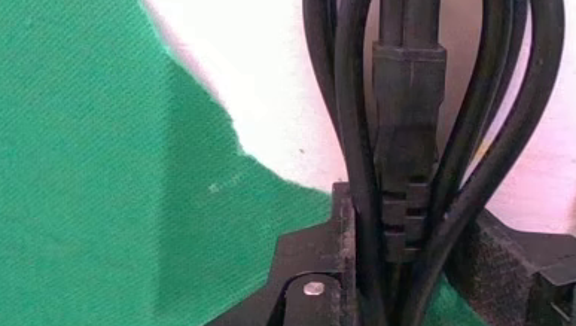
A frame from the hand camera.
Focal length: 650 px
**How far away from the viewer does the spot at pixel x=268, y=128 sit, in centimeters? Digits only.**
17.9

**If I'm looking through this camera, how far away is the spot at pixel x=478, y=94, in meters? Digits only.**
0.139

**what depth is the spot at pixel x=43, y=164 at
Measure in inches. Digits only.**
8.4

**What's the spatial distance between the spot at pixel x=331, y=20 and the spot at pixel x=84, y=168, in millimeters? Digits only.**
97

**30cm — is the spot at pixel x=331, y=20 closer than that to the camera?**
Yes

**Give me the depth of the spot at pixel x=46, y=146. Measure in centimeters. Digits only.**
21.1

